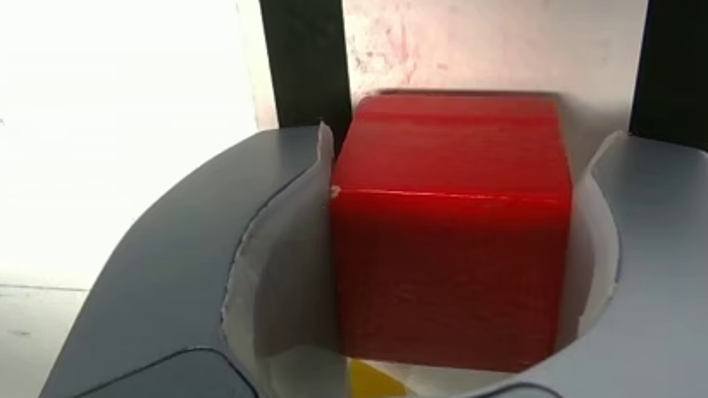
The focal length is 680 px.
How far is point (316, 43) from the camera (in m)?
0.149
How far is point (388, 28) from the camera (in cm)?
14.4
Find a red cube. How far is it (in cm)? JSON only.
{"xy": [450, 195], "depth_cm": 11.0}
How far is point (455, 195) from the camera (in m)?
0.110
